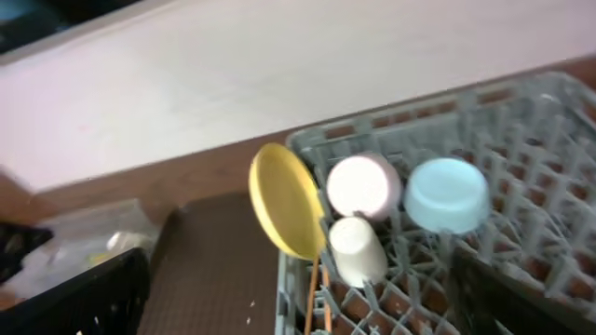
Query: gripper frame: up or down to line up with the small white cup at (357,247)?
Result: To aim directly at the small white cup at (357,247), the end effector must shift, in its own frame, down.
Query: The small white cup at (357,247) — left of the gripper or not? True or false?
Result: False.
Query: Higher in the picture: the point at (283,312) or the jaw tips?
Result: The jaw tips are higher in the picture.
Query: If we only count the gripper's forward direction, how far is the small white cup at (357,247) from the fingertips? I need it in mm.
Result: Still 233 mm.
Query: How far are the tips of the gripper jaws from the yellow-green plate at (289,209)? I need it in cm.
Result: Close to 38.1 cm.
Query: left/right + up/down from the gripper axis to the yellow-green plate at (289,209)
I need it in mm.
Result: The gripper should go 12 mm to the left and 188 mm down.
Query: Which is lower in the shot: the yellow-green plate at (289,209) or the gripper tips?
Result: The gripper tips are lower in the shot.
